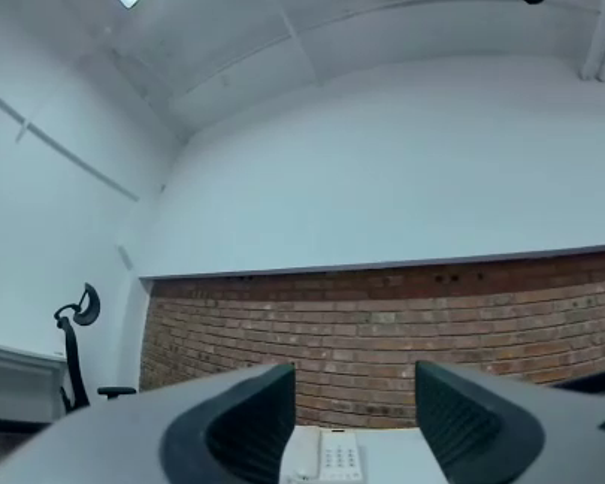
**Question:** Need the closer of point (395, 248) and point (271, 163) to the camera.
**Answer:** Point (395, 248).

**Question:** How much distance lies between point (289, 289) and point (290, 126), point to point?
**Answer:** About 1.16 m.

**Question:** How far back is point (274, 120) relative to point (475, 321), as seen by the camera?
**Answer:** About 1.03 m.

**Question:** How far from point (271, 163) is point (274, 120)?
**Answer:** About 0.52 m.

**Question:** Which one is closer up, point (289, 289) or point (290, 126)?
**Answer:** Point (289, 289).

